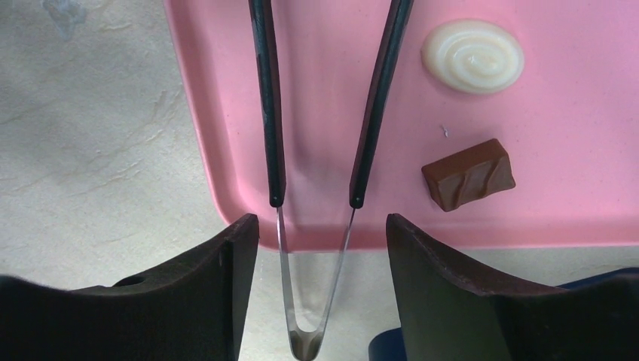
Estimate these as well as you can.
The distance from the gripper fingertips to the pink tray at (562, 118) is what (inches)?
Around 4.5 inches to the pink tray.
Which way is the cream swirl from the fingertips, left or right, and how far (inches)?
From here, 2.2 inches right.
Tell the distance of the fingers tips to the brown bar. Measure in inches.
2.7 inches.
